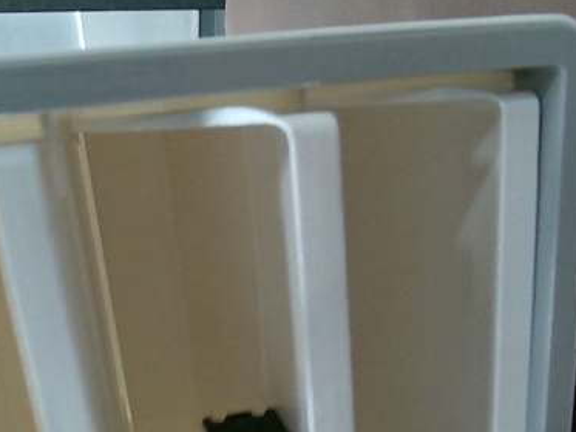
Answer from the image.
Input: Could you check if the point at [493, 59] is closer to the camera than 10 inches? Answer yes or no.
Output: yes
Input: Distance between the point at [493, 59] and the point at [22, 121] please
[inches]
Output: 4.6
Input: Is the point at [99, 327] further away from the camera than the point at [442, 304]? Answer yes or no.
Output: no
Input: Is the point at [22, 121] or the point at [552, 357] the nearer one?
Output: point at [22, 121]
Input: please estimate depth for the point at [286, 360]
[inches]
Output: 6.9
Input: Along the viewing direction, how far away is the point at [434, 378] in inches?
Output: 9.0
